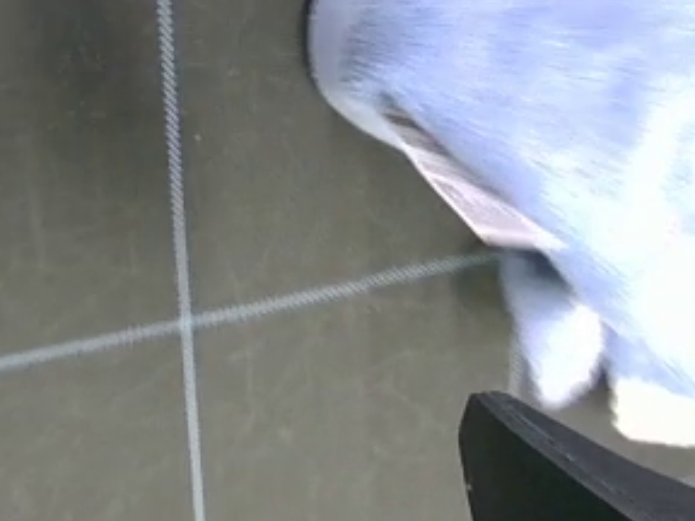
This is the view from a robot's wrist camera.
What's the as-the-crow-flies distance from the towel seen at (657, 126) to point (377, 160)? (Unit: centimetres) A rough figure will do. 7 cm
Which is closer to where the photo was taken from, point (647, 80) or point (667, 469)? Point (647, 80)
Tell me the distance between point (394, 211) and point (365, 440). (Unit: centimetres) A rough figure will do. 7 cm
distance point (522, 172) and point (652, 382)
(Unit: centimetres) A rough figure will do. 8 cm
Depth-wise, which is further back, point (365, 440) or the towel seen at (657, 126)? Point (365, 440)
Next: point (394, 211) or point (522, 172), which is closer to the camera? Point (522, 172)
